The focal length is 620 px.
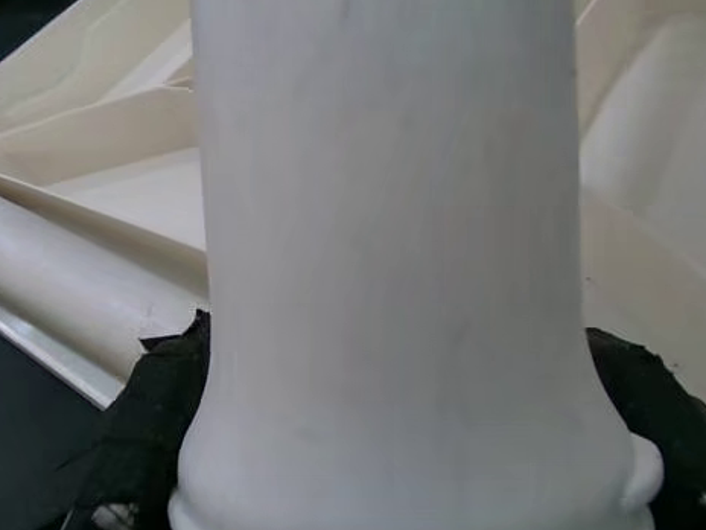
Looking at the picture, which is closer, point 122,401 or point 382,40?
point 382,40

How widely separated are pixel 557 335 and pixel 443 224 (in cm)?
1.6

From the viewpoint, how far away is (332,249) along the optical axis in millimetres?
53

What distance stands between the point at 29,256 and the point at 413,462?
0.151 m

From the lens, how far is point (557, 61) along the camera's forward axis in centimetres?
5.7

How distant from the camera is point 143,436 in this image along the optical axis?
0.066 meters

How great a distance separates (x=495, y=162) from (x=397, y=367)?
20mm

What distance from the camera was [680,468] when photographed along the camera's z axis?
0.206 ft

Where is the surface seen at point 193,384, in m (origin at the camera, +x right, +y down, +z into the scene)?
(-0.019, 0.015, 0.075)

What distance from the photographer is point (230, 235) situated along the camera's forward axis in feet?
0.192

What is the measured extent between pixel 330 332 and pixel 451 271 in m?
0.012

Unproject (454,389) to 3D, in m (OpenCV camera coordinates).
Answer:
(0.009, 0.011, 0.054)

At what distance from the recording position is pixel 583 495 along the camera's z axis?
5.6 centimetres

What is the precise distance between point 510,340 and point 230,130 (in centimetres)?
3.2

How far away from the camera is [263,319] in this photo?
0.186 ft

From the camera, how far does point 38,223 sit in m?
0.184

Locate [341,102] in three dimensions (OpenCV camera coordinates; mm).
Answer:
(-1, -14, 52)

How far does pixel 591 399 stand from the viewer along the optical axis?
60 mm
